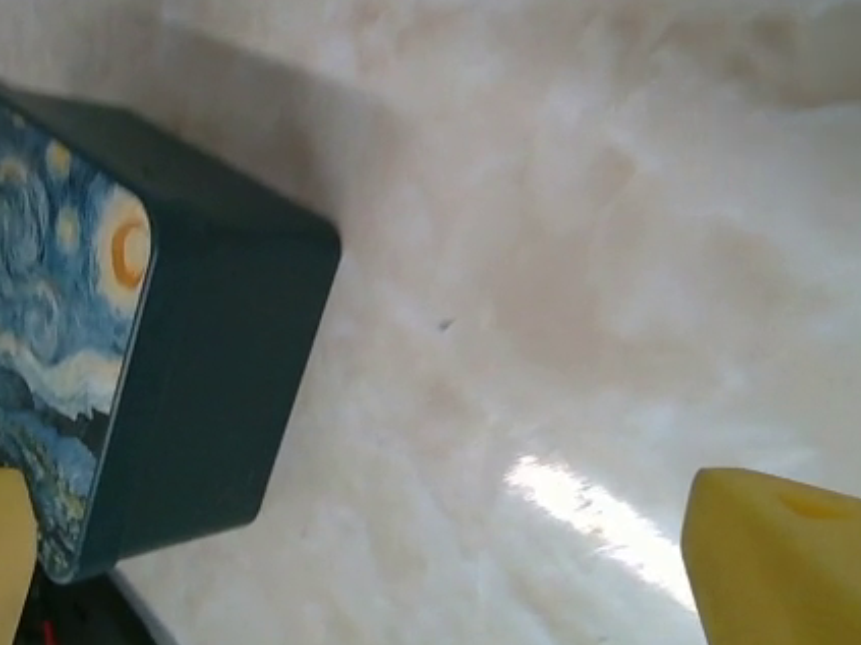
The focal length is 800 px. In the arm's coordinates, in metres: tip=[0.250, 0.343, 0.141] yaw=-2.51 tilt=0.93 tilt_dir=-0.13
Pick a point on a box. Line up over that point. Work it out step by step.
Box: pixel (112, 322)
Where the gripper would land: (740, 407)
Error right in the picture ≈ -0.146 m
Error up in the picture ≈ 0.020 m
Picture right, in the arm's axes = (cos(yaw), sin(yaw)) = (cos(-2.51), sin(-2.51)) = (-0.807, -0.590)
Picture up, in the arm's axes = (-sin(yaw), cos(yaw)) = (0.590, -0.807)
Move = error right × picture right + error up × picture up = -0.146 × (-0.807, -0.590) + 0.020 × (0.590, -0.807) = (0.130, 0.070) m
Target = tip + move = (0.250, 0.343) + (0.130, 0.070) = (0.380, 0.413) m
Length of the move = √(0.130² + 0.070²) = 0.148 m
Lined up before moving (within 0.02 m)? 0.148 ≥ 0.02, so no
